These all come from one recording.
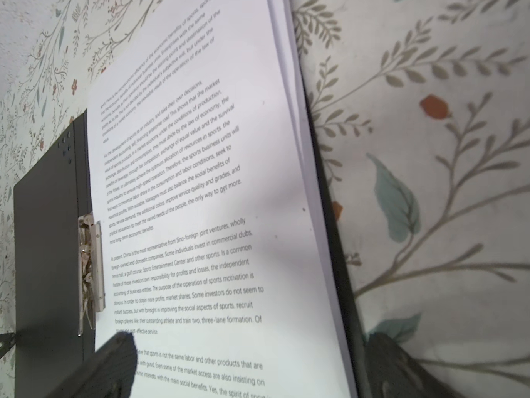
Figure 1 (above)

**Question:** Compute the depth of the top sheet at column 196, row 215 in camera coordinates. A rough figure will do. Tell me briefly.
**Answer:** 15 cm or so.

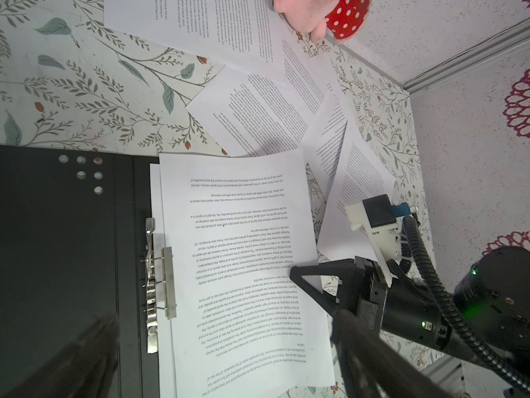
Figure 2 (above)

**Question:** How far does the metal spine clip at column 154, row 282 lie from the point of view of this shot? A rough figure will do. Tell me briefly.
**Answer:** Approximately 23 cm.

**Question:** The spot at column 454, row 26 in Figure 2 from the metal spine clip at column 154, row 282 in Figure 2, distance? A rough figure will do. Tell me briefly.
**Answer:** 87 cm

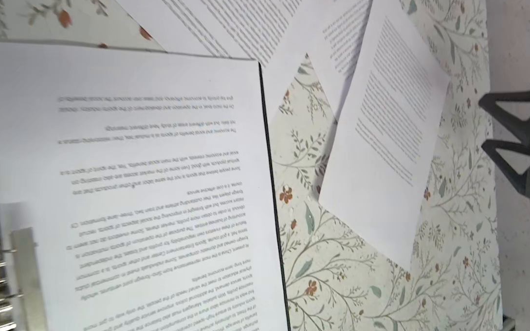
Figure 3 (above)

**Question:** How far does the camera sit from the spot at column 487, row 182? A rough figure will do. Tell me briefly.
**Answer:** About 66 cm from the camera.

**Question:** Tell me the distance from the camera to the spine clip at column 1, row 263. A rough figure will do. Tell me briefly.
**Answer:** 17 cm.

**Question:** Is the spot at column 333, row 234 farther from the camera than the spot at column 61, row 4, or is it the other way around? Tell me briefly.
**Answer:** My answer is the spot at column 333, row 234.

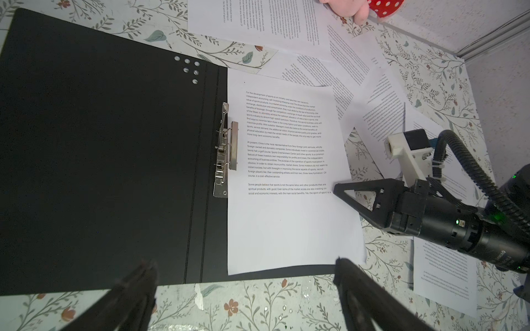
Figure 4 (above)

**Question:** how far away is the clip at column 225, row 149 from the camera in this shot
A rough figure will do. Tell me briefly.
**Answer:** It's 27 cm away.

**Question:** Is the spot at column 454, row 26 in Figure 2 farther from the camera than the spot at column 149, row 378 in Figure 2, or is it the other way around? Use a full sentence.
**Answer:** The more distant is the spot at column 454, row 26 in Figure 2.

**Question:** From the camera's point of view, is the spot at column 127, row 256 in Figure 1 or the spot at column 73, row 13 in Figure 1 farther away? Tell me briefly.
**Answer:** The spot at column 73, row 13 in Figure 1, I'd say.

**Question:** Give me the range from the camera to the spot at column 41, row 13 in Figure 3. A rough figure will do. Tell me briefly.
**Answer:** Roughly 19 cm from the viewpoint.

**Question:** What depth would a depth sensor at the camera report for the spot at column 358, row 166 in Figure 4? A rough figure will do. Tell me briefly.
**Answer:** Approximately 37 cm.

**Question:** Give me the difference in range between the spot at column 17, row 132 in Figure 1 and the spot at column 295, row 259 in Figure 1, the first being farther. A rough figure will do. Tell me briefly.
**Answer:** Close to 31 cm.

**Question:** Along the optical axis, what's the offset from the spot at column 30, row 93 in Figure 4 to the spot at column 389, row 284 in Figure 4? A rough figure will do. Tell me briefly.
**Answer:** About 12 cm further away.

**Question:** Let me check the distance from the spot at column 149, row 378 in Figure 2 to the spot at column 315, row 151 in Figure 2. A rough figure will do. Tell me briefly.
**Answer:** Somewhere around 41 cm.

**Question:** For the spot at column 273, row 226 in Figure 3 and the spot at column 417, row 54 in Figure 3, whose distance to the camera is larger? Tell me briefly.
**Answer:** That's the spot at column 417, row 54 in Figure 3.

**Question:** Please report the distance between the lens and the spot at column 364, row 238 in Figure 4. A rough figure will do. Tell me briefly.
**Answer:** Close to 34 cm.

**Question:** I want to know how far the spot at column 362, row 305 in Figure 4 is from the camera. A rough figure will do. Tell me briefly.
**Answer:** I'd say 7 cm.

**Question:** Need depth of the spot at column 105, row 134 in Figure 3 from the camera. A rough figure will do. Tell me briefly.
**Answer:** 21 cm.

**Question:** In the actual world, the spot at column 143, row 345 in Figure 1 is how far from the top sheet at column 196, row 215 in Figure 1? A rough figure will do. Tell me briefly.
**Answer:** roughly 9 cm

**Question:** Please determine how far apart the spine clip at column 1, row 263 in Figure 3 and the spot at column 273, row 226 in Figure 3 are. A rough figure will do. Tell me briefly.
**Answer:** It comes to 21 cm.

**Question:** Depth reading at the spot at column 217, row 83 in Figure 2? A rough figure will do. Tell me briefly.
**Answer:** Roughly 33 cm.

